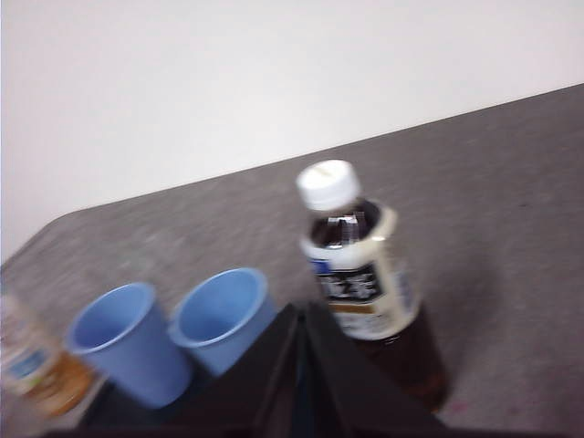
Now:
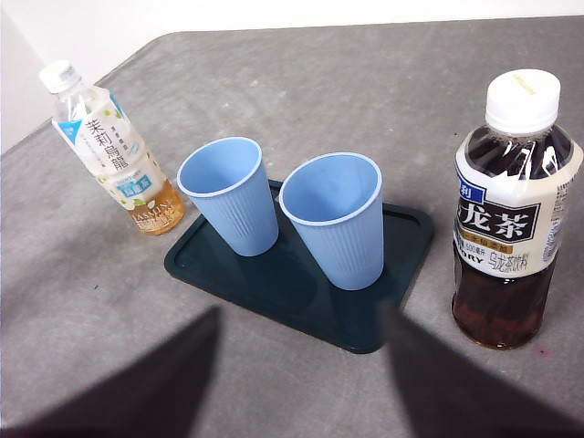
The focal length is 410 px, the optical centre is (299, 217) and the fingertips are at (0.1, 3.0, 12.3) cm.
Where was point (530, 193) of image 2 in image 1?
[362, 253]
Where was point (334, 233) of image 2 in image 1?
[231, 344]
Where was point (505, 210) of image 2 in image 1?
[351, 273]
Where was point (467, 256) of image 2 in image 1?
[347, 329]
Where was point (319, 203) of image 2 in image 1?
[217, 323]
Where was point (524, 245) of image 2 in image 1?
[383, 302]
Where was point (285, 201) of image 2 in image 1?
[182, 329]
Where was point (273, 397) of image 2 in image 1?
out of view
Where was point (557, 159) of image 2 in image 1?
[369, 220]
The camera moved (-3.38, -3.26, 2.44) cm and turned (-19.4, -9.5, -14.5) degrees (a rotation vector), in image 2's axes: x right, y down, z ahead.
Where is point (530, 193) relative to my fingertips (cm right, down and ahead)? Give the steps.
Match in image 1: (362, 253)
Lens distortion: small
With the camera's turn undone = (362, 253) rotated by (19.4, 9.5, 14.5) degrees = (443, 137)
Disparity in x = 443 - 530 = -87 px
Pixels from centre = 443 - 299 = 144 px
Depth = (focal length × move right - pixels from centre × move ahead) / disparity = (410 × (-3.38) - 144 × 2.44) / (-87) = (-1385.8 - 351.36) / (-87) = -1737.16 / (-87) = 20.0 cm
Right of the camera = (x - centre x) × depth / focal length = (530 - 299) × 20.0 / 410 = 11.3 cm
Down from the camera = (y - centre y) × depth / focal length = (193 - 217) × 20.0 / 410 = -1.2 cm
From the fingertips = (right, down, depth) - fingertips = (11.3, -1.2, 20.0) - (0.1, 3.0, 12.3) = (11.2, -4.2, 7.7) cm
Would the fingertips close on that exact spot? no
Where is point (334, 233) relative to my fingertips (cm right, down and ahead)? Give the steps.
Match in image 1: (231, 344)
Lens distortion: small
With the camera's turn undone = (231, 344) rotated by (19.4, 9.5, 14.5) degrees = (290, 190)
Disparity in x = 290 - 334 = -44 px
Pixels from centre = 290 - 299 = -9 px
Depth = (focal length × move right - pixels from centre × move ahead) / disparity = (410 × (-3.38) - (-9) × 2.44) / (-44) = (-1385.8 - (-21.96)) / (-44) = -1363.84 / (-44) = 31.0 cm
Right of the camera = (x - centre x) × depth / focal length = (334 - 299) × 31.0 / 410 = 2.6 cm
Down from the camera = (y - centre y) × depth / focal length = (233 - 217) × 31.0 / 410 = 1.2 cm
From the fingertips = (right, down, depth) - fingertips = (2.6, 1.2, 31.0) - (0.1, 3.0, 12.3) = (2.5, -1.8, 18.7) cm
Would the fingertips close on that exact spot? no
